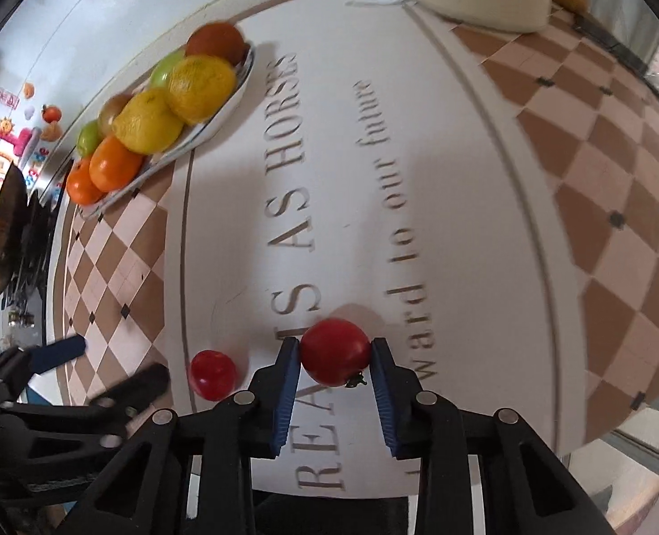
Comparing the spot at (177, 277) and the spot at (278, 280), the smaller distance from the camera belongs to the spot at (278, 280).
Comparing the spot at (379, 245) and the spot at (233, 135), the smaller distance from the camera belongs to the spot at (379, 245).
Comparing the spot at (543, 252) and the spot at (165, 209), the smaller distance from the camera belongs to the spot at (543, 252).
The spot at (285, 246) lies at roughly 16 cm from the camera.
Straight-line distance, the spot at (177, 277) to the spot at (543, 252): 24 cm.
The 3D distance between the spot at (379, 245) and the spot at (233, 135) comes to 15 cm.
